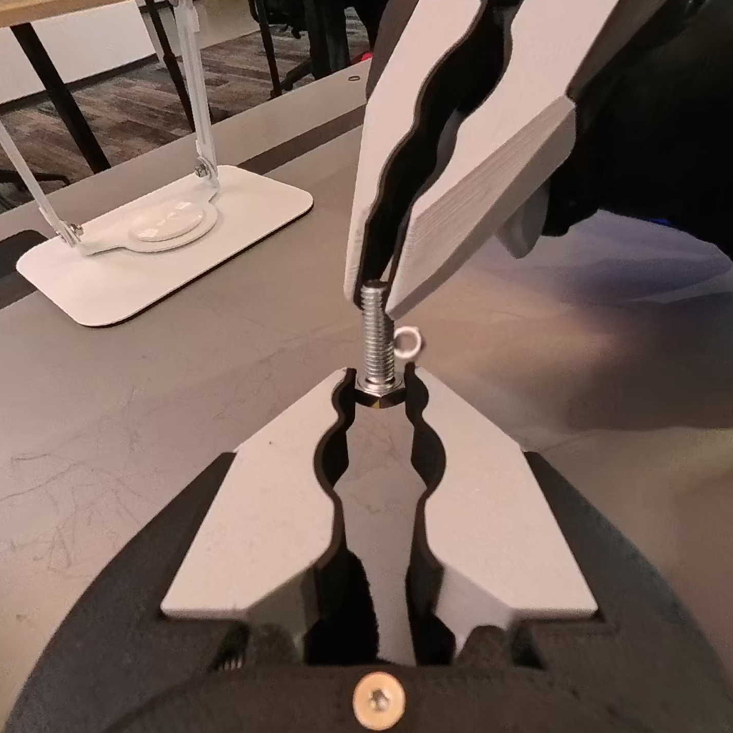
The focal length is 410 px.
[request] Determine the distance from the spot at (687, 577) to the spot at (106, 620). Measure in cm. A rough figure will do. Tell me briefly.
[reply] Measured in 3D, the distance from the spot at (687, 577) to the spot at (106, 620) is 20 cm.
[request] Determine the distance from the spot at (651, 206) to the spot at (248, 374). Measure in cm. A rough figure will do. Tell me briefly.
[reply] Measured in 3D, the distance from the spot at (651, 206) to the spot at (248, 374) is 23 cm.
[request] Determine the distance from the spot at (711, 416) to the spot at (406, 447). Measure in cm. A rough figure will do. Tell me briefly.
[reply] Measured in 3D, the distance from the spot at (711, 416) to the spot at (406, 447) is 15 cm.
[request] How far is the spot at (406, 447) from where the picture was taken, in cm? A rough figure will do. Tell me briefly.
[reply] The distance from the camera to the spot at (406, 447) is 21 cm.
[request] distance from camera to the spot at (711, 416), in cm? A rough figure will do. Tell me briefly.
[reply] In camera coordinates, the spot at (711, 416) has a depth of 20 cm.
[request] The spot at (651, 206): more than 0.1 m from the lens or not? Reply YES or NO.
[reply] YES
